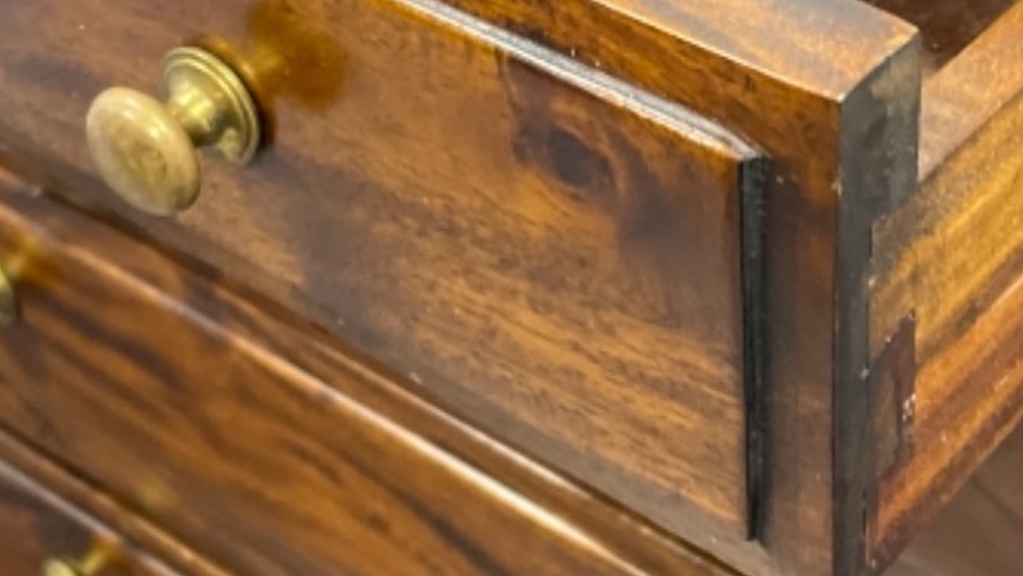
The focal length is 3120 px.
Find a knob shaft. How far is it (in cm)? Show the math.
Location: (172, 130)
Edges: (102, 177), (243, 84)
Size in pixels = sqrt((243 - 102)**2 + (177 - 84)**2) = 169 px
Real size ~ 3.7 cm
Distance = focal length * real size / size in pixels = 3120 * 3.7 / 169 = 68.3 cm
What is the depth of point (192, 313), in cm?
98.0
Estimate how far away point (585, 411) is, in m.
0.66
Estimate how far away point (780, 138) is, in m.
0.58
